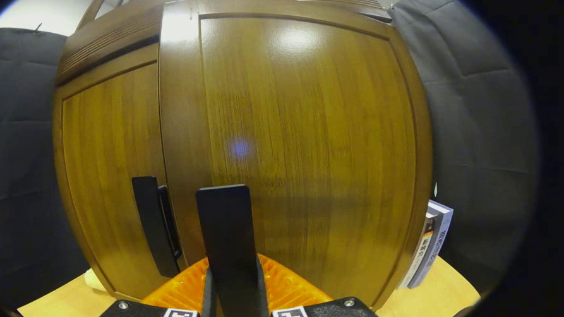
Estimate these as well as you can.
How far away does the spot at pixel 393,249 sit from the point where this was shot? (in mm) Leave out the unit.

157

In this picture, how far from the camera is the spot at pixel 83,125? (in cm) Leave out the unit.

12.7

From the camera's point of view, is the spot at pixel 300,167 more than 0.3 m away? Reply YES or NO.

NO

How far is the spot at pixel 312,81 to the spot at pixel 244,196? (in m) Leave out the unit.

0.100

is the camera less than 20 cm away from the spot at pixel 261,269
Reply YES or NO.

YES

